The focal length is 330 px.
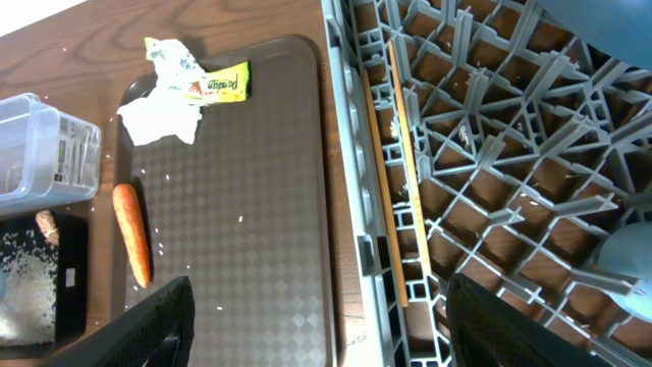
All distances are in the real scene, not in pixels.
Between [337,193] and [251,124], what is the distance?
14.1cm

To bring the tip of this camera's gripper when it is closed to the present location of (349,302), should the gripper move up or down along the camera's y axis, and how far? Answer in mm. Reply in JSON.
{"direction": "down", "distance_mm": 87}

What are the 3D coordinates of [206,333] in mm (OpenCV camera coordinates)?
(-134, 175, 379)

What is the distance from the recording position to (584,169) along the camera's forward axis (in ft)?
0.89

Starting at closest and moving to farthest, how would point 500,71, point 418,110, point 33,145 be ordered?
point 418,110 < point 500,71 < point 33,145

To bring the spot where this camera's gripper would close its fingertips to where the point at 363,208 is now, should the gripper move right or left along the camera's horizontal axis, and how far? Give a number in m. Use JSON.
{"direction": "right", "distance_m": 0.031}

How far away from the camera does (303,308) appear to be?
0.35m

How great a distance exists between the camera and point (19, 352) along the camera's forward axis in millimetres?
433

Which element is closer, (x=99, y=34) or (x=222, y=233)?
(x=222, y=233)

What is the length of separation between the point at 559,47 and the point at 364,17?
19.8 centimetres

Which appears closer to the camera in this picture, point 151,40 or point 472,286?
point 472,286

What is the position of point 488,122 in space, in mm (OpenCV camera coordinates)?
(155, -55, 308)

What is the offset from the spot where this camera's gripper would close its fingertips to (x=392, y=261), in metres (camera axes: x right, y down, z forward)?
(0.066, 0.039, 0.214)

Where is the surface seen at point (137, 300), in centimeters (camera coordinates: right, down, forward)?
(-23.6, 15.0, 41.7)

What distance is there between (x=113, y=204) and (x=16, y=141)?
21.4cm

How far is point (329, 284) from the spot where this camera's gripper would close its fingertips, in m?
0.26

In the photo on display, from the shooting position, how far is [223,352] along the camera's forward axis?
0.37m

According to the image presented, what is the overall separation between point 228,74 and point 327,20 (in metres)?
0.18

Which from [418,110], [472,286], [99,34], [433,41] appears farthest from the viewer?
[99,34]

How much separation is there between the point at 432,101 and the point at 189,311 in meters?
0.30

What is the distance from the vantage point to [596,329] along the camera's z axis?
26.6cm

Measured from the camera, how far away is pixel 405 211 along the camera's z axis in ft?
1.04

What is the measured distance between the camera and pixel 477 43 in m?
0.33

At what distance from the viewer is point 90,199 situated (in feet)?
1.56

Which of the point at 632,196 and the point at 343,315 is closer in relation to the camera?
the point at 632,196

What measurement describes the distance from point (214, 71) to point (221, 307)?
295mm

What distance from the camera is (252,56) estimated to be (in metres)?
0.42
